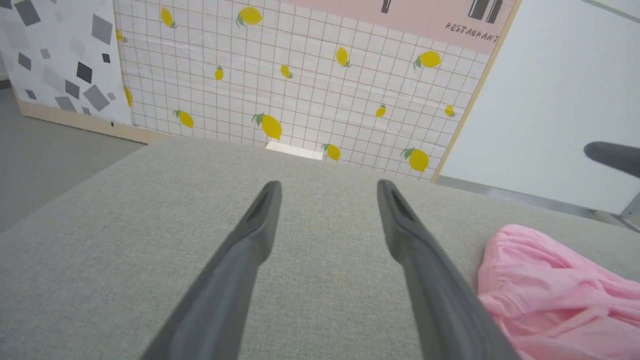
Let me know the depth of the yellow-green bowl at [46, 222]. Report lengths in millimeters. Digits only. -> Not in this picture.
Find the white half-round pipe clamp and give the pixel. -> No white half-round pipe clamp visible.
Locate the lemon-print panel and estimate the distance from the camera (millimeters). -> [300, 75], 870 millimetres
